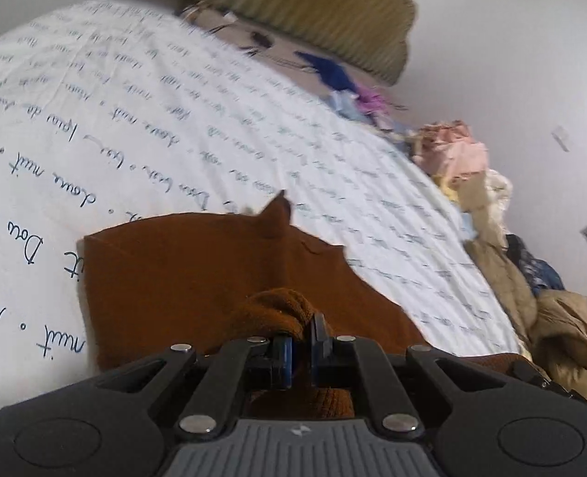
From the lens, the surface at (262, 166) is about 479 mm away.
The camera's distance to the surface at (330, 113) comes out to 723 mm.
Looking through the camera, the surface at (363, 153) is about 737 mm away.
